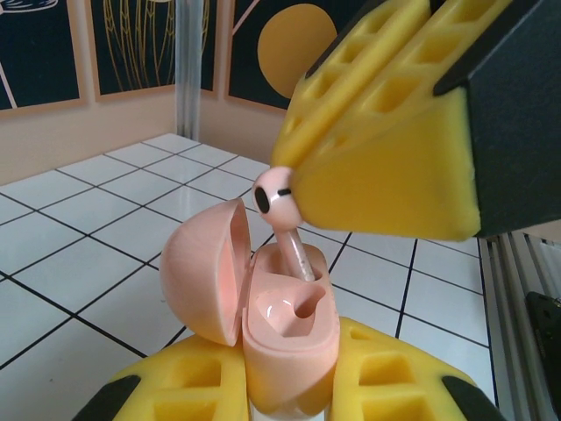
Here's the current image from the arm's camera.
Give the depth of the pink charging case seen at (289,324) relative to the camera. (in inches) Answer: I'd say 3 inches.
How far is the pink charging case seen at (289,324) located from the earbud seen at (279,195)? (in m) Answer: roughly 0.03 meters
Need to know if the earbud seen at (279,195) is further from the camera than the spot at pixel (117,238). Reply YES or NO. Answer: NO
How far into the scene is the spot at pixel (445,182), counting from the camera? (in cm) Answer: The camera is 7 centimeters from the spot at pixel (445,182).
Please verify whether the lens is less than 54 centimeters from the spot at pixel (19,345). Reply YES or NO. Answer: YES
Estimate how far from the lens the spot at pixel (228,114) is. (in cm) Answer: Close to 82 centimeters.
